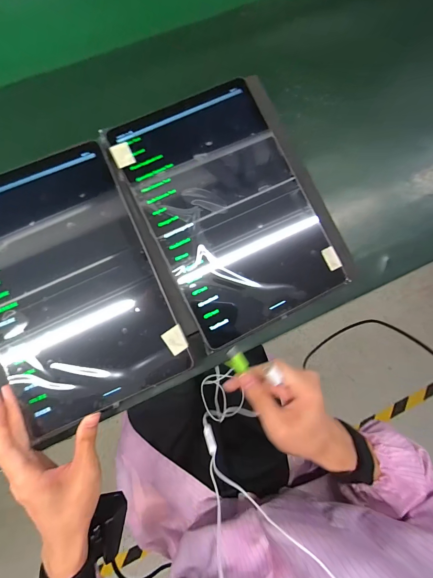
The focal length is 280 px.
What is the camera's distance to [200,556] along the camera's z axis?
288 millimetres

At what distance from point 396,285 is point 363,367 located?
1.112 feet

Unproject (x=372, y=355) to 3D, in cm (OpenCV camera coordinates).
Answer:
(60.5, 25.9, 107.2)

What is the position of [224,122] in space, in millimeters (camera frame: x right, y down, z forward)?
(9, -183, 303)

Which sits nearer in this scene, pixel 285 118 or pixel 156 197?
pixel 156 197

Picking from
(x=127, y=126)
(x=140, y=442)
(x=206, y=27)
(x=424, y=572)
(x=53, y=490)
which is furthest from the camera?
(x=140, y=442)

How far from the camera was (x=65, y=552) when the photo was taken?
0.246m

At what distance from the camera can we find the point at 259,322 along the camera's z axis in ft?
0.944

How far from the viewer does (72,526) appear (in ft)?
0.812

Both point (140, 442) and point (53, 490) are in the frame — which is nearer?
point (53, 490)

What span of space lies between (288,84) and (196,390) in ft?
1.467

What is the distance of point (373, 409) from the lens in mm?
1087

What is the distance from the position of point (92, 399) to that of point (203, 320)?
13.2 centimetres

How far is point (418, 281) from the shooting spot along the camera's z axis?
1.071m

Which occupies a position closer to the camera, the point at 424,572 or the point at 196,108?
the point at 424,572

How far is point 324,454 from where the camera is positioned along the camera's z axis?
0.864 ft

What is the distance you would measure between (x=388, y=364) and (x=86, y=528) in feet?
3.777

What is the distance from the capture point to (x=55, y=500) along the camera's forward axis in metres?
0.240

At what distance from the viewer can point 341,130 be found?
35.4 cm

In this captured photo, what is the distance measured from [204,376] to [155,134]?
0.345 meters

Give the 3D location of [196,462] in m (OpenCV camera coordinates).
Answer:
(-0.030, 0.250, 0.398)

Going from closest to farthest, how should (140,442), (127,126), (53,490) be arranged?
(53,490)
(127,126)
(140,442)

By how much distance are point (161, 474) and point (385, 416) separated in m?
1.034
